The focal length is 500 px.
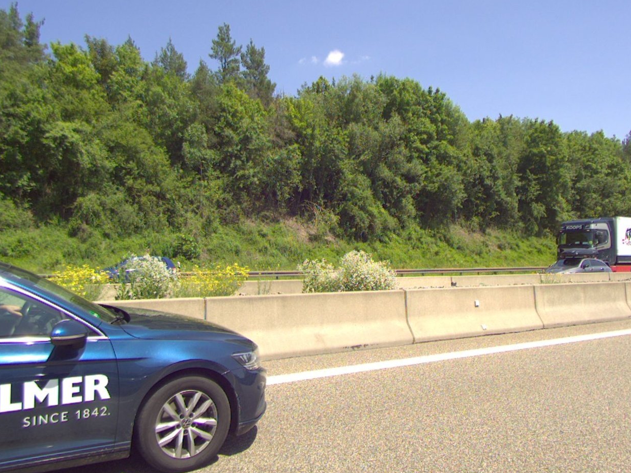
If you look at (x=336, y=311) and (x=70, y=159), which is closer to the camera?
(x=336, y=311)

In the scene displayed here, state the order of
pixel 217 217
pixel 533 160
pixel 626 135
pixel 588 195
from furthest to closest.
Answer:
pixel 626 135 > pixel 588 195 > pixel 533 160 > pixel 217 217

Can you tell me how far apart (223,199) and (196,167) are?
11.9 ft

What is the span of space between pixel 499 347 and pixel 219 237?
28746 millimetres

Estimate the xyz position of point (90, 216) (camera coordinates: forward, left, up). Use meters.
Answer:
(31.00, 14.28, 1.22)

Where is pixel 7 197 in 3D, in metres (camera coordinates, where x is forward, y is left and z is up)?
(29.18, 18.57, 2.27)

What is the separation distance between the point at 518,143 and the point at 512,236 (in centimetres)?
1225

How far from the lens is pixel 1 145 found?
105 feet

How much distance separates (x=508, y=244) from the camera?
5424cm

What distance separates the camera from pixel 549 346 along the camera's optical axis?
7.87m

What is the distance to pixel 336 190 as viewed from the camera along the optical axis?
43723mm

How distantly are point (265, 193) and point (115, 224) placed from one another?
1533cm

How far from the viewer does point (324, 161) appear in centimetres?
4496

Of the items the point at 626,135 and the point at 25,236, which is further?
the point at 626,135

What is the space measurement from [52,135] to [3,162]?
4.87 metres

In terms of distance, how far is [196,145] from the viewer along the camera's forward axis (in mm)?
37099

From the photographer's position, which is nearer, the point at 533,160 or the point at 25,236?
the point at 25,236

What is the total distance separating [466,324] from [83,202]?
27440 mm

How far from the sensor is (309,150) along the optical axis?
42.2 m

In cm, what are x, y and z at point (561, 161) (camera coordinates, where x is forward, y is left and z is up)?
(5820, -2745, 807)

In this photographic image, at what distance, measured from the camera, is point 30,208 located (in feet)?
103

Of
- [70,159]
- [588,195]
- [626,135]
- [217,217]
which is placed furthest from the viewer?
[626,135]

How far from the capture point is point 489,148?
55787 mm
